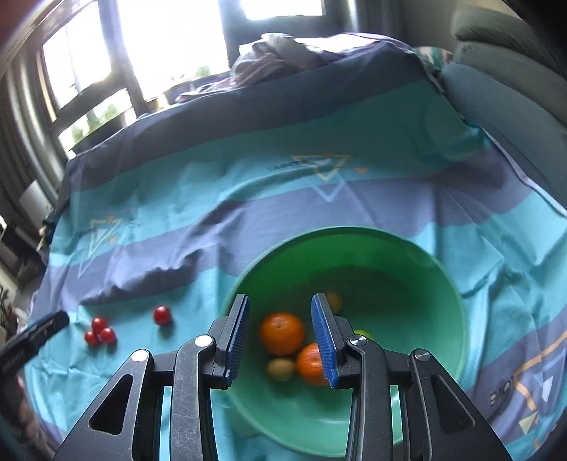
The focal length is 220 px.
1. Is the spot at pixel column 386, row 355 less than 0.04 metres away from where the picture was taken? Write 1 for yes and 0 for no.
0
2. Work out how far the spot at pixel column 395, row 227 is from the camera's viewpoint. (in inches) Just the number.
12.2
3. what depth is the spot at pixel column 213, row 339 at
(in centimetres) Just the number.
7.7
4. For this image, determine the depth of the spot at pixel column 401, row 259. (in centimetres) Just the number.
19.9
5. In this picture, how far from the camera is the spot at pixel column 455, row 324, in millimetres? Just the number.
127
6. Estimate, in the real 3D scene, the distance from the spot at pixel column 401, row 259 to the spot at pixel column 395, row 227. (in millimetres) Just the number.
130
